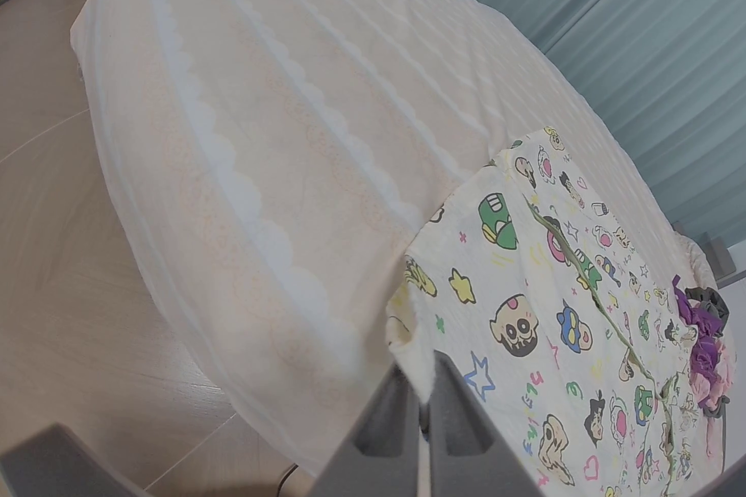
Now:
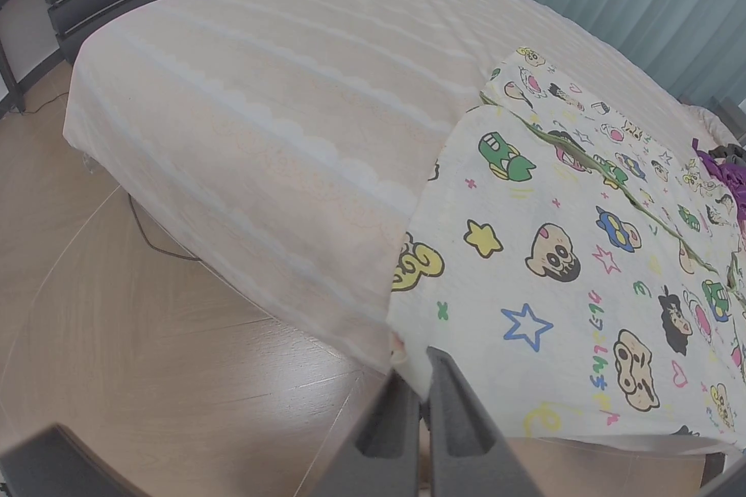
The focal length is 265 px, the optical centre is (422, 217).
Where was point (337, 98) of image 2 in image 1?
[299, 131]
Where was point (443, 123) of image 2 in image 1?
[411, 205]
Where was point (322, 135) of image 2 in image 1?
[254, 176]
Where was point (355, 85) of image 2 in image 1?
[331, 120]
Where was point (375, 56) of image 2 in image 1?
[375, 92]
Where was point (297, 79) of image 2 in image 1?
[269, 89]
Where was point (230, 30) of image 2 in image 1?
[244, 1]
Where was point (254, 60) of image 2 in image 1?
[240, 47]
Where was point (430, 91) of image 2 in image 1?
[417, 157]
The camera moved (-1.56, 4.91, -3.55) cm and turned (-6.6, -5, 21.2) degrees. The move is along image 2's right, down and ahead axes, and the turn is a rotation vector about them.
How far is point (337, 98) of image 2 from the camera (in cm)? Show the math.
In image 1: (299, 131)
Lens distortion: too large to triangulate
Depth by eye ≈ 18.8 cm
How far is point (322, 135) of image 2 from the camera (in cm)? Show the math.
In image 1: (254, 176)
Lens distortion: too large to triangulate
Depth by eye ≈ 16.5 cm
